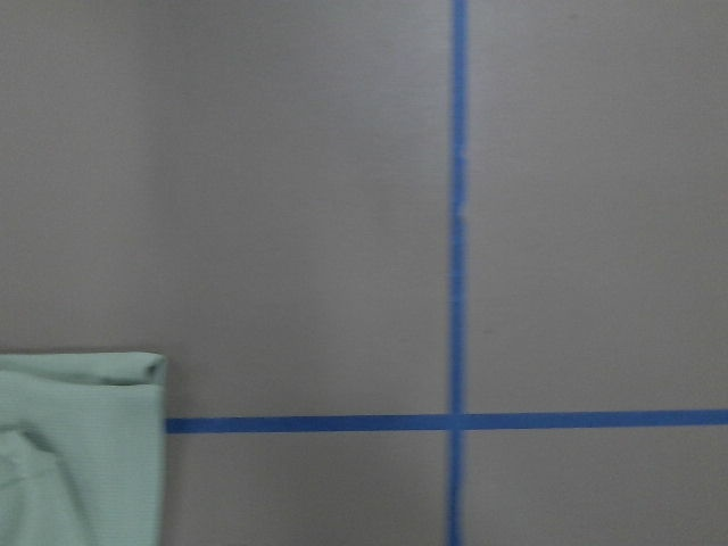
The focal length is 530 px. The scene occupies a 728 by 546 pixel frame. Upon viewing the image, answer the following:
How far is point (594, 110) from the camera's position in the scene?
0.347 meters

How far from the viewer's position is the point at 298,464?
33.4 centimetres

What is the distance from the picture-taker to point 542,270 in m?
0.341

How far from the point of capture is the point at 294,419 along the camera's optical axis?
336 mm

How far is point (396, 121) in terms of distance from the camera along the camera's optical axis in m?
0.349

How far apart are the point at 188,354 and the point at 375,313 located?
4.85 inches

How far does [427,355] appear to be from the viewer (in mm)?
339

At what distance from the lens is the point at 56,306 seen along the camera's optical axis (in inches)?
13.43

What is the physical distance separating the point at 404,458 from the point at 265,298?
13.6cm

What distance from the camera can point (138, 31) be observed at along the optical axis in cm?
35.5

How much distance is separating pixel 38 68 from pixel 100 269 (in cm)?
14.4

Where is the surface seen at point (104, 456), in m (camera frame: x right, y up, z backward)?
(-0.163, -0.116, -0.327)

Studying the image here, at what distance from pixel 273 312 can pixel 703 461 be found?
0.290m

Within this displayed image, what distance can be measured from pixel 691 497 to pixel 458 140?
272 mm

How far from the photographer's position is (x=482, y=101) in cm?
34.9

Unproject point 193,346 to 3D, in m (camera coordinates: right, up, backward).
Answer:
(-0.110, -0.048, -0.338)

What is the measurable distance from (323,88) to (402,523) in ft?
0.942

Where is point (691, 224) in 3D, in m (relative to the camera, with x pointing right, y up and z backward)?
(0.212, 0.030, -0.342)
